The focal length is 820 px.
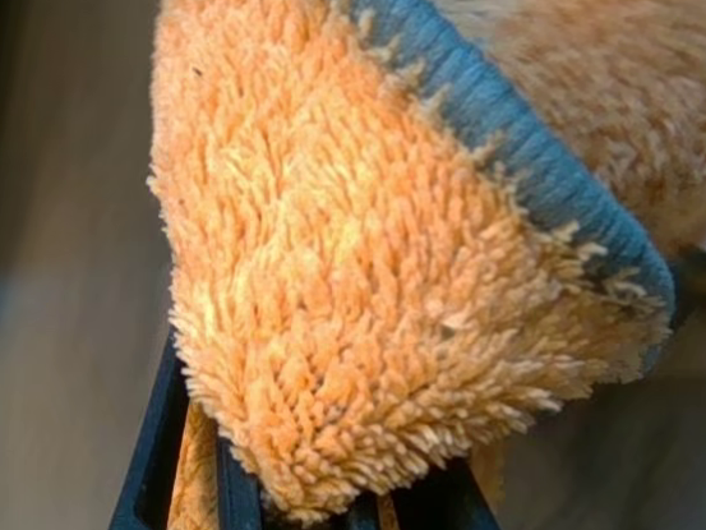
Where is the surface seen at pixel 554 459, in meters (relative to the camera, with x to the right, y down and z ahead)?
(0.043, 0.043, 0.188)

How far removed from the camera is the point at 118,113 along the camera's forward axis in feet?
0.885

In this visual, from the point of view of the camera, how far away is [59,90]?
0.286 m

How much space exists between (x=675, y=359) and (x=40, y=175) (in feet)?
0.791

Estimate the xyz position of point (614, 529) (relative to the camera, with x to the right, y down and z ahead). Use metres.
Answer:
(0.055, 0.057, 0.184)

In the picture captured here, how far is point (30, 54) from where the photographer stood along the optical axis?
290 mm

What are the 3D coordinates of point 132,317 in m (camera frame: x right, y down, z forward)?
(-0.083, 0.020, 0.302)

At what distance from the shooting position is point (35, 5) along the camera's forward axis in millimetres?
278

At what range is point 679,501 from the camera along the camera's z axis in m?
0.172

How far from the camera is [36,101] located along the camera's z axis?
0.299m

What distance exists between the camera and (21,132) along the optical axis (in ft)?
1.026

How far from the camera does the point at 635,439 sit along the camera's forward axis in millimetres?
174

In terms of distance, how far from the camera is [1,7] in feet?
0.956
